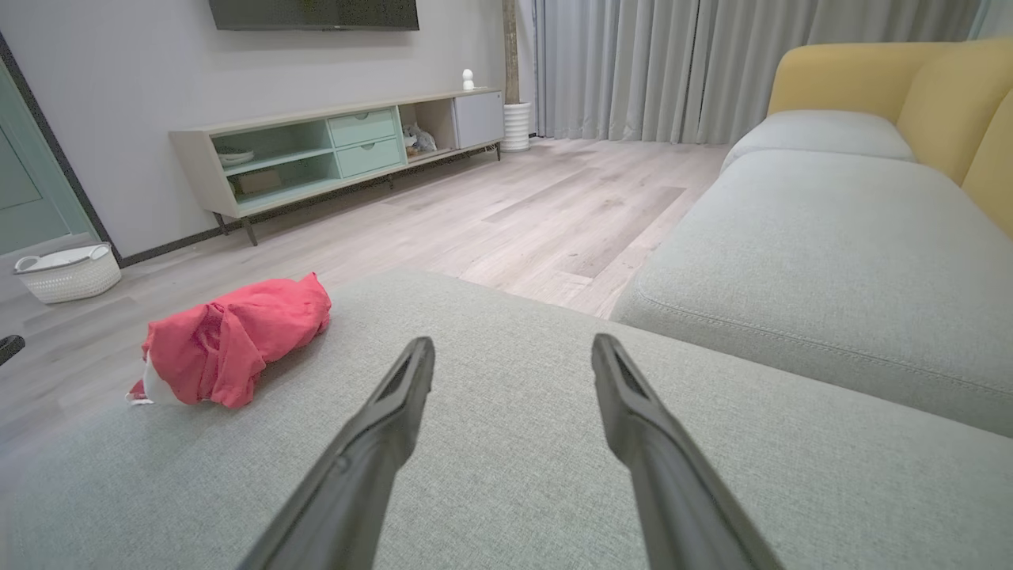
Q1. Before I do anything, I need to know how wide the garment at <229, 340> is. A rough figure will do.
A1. 0.09 meters

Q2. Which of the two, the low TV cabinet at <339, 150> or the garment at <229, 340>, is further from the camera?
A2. The low TV cabinet

